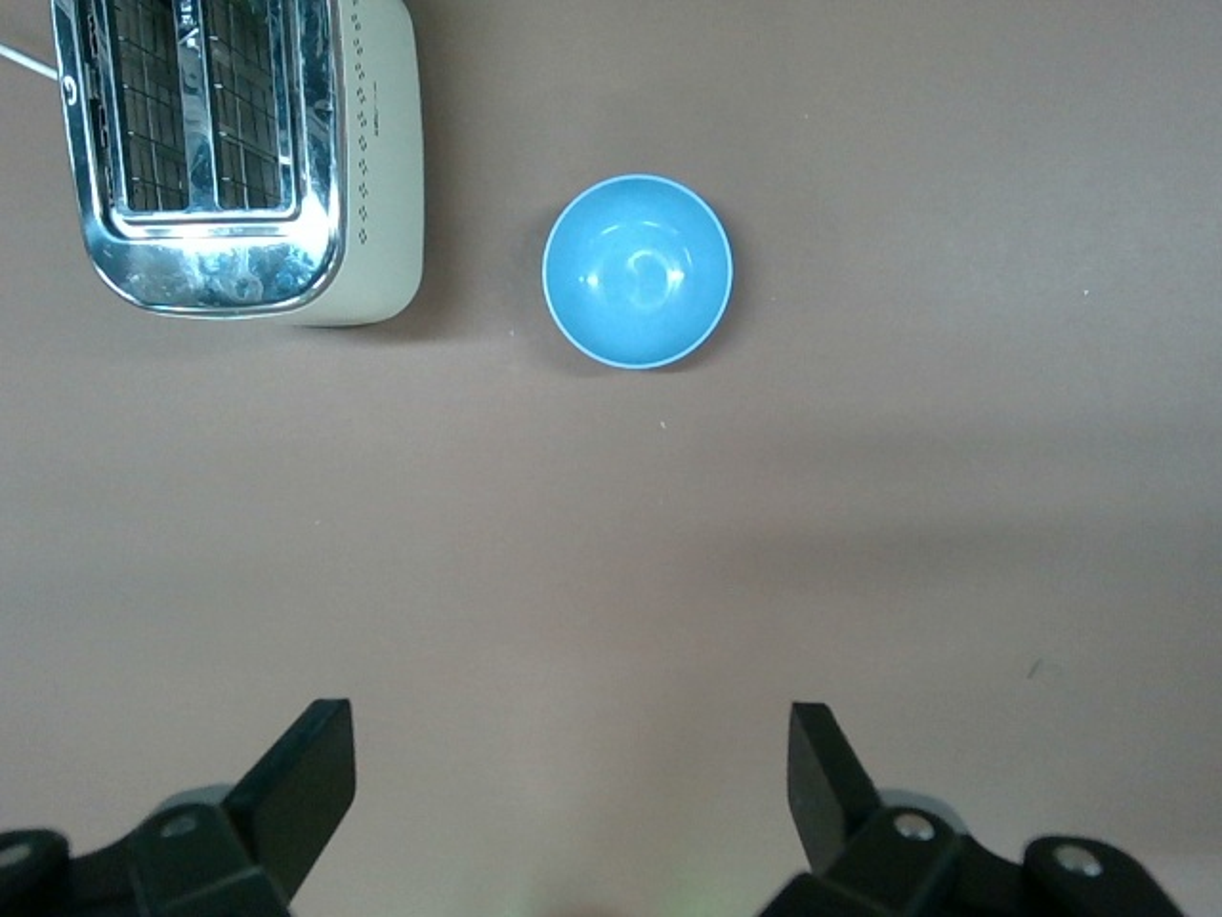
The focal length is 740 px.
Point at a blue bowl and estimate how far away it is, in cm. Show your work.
Location: (638, 266)
Endpoints: (637, 174), (637, 367)
Size in the image = 367 − 174 = 193 px
Real size ≈ 13.7 cm
Depth = focal length × real size / size in the image = 740 × 13.7 / 193 = 52.5 cm
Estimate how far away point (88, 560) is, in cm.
63.1
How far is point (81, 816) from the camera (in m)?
0.667
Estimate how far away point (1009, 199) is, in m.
0.564
